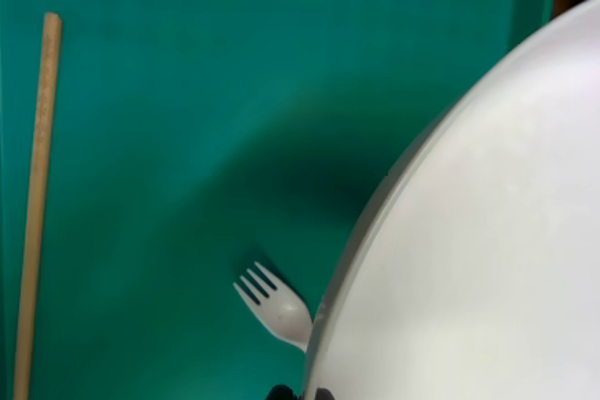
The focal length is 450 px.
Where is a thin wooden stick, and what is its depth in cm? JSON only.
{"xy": [50, 22], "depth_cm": 20.4}
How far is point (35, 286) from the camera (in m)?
0.222
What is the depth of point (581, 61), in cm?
9.8
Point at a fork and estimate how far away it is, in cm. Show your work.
Position in the image: (280, 309)
Edges: (262, 324), (293, 292)
Apparent span = √((293 − 262)² + (324 − 292)²) = 45 px
True span ≈ 2.5 cm
Distance from the camera = focal length × true span ÷ apparent span = 450 × 2.5 ÷ 45 = 25.0 cm
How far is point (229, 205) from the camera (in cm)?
24.2
